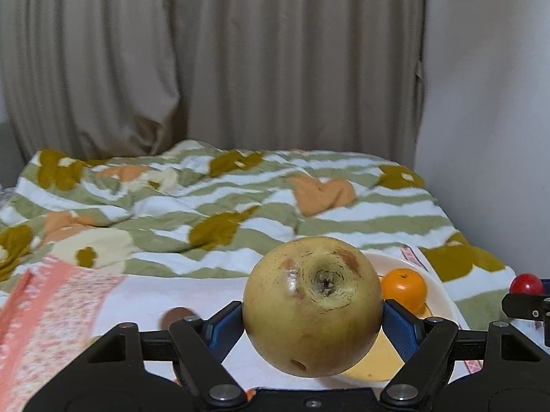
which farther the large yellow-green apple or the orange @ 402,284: the orange
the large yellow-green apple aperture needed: 6.2 cm
